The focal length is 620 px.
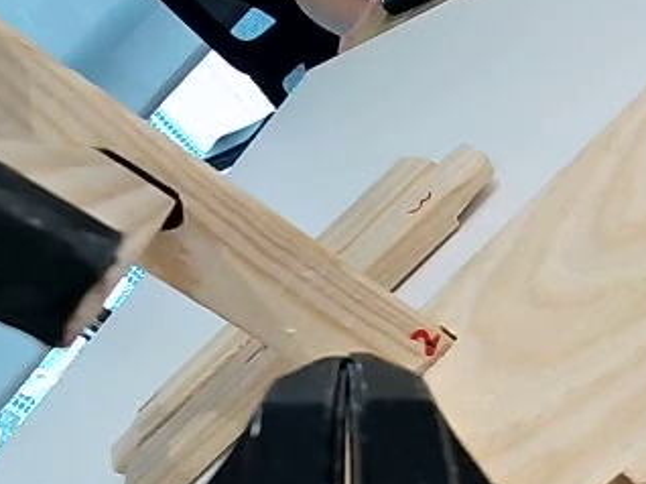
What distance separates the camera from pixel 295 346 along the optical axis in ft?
0.628

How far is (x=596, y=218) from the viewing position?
0.655 ft

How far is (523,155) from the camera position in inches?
12.04

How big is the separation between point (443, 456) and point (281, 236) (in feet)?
0.416

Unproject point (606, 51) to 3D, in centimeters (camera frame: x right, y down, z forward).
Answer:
(14.2, -9.4, 32.1)

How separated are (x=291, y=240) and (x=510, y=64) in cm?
25.5

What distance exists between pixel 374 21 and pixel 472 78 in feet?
1.178

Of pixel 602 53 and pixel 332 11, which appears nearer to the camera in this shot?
pixel 602 53

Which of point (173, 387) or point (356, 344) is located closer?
point (356, 344)

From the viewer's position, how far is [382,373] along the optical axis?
0.085 m

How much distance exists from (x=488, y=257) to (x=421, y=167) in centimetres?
11.2

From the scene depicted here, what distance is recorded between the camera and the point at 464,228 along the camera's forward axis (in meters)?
0.294

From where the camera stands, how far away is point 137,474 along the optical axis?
1.036 ft

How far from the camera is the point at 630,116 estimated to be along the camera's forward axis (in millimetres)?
226

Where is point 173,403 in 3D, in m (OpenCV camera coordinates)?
(-0.083, 0.090, 0.337)

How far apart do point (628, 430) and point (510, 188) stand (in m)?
0.171

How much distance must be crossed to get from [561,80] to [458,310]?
17.8 cm

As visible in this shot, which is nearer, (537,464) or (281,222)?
(537,464)

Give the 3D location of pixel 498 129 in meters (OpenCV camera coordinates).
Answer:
(0.095, -0.060, 0.341)

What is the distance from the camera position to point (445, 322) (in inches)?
8.33

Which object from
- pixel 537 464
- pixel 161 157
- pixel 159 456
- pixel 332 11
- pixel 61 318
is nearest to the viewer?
pixel 61 318

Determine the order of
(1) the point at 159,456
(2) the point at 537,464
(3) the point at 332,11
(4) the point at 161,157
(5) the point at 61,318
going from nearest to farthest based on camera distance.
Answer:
(5) the point at 61,318
(2) the point at 537,464
(4) the point at 161,157
(1) the point at 159,456
(3) the point at 332,11

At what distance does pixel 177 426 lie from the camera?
31.6 centimetres
